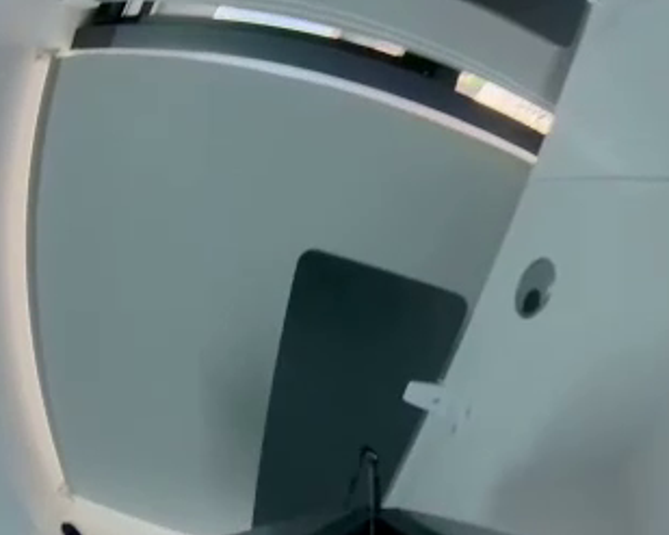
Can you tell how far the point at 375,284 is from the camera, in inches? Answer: about 16.8 in
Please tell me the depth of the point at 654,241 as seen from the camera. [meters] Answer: about 0.172 m
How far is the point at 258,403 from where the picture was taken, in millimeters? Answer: about 684 mm
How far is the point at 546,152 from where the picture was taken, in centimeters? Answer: about 37.6 cm
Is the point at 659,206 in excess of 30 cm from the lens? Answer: no
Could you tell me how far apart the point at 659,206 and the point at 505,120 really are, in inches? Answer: about 20.7 in
